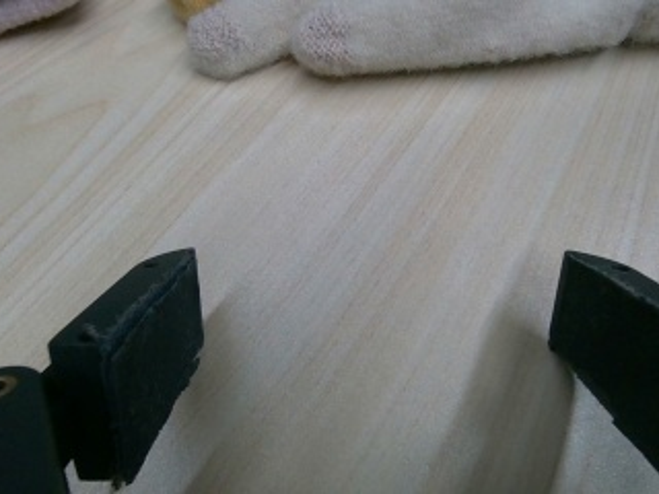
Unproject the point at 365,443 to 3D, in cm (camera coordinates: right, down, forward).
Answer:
(0.7, 4.1, 9.2)

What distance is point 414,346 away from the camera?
0.102 meters

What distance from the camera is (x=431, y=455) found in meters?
0.091

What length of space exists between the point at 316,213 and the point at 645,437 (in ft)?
0.271

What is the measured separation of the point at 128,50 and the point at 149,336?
0.120 meters

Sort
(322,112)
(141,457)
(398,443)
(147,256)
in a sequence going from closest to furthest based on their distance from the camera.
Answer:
(141,457), (398,443), (147,256), (322,112)

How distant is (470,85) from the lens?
0.141 m

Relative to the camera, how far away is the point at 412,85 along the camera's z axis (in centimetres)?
14.1

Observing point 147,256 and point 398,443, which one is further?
point 147,256

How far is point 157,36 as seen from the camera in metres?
0.153

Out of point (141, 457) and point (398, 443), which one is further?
point (398, 443)

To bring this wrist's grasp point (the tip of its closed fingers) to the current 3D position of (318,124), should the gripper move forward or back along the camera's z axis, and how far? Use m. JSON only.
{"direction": "forward", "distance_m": 0.021}

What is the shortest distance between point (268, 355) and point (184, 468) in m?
0.028

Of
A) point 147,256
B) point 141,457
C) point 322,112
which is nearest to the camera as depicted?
point 141,457

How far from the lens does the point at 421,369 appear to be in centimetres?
9.9

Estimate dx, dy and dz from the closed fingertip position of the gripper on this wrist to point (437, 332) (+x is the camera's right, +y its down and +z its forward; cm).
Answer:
(1.3, 1.3, -0.9)

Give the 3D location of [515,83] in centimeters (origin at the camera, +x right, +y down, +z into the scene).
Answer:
(6.0, -5.3, 14.2)

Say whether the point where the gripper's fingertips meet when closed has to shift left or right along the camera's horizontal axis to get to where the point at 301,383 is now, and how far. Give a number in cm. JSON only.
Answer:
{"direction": "left", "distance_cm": 1.8}

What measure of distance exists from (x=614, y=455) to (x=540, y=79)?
0.364 feet

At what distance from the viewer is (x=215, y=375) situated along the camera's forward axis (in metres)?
0.099

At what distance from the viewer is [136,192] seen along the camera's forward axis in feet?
0.401

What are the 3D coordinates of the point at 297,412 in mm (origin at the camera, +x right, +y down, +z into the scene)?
(-7, 35, 95)

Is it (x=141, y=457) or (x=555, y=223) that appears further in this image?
(x=555, y=223)

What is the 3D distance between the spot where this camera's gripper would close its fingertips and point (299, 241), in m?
0.021

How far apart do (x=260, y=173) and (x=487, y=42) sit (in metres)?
0.080

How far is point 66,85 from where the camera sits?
14.2 cm

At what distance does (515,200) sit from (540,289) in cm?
2.6
